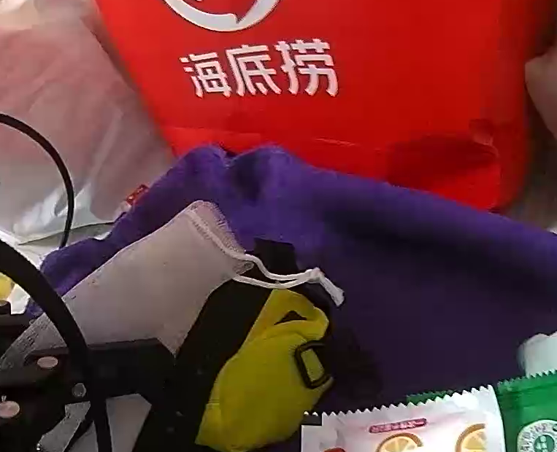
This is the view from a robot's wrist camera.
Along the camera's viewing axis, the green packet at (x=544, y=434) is 9.8 centimetres out.
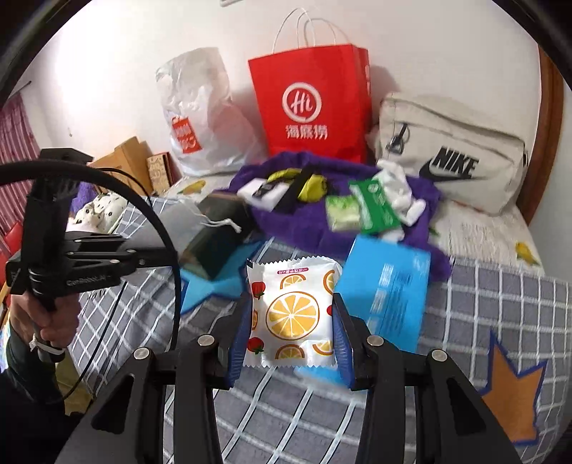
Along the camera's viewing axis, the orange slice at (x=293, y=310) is 10.9 centimetres out.
